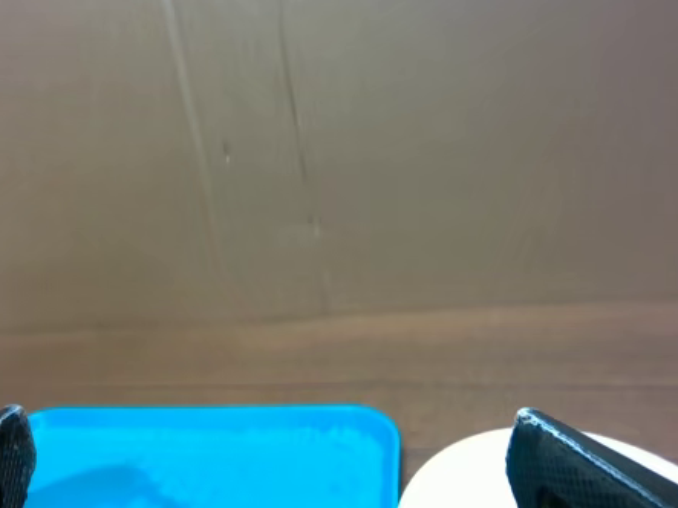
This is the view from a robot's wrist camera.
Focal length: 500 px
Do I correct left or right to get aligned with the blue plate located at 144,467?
Should be left.
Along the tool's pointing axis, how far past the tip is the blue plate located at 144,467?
Roughly 9.7 in ahead of the tips.
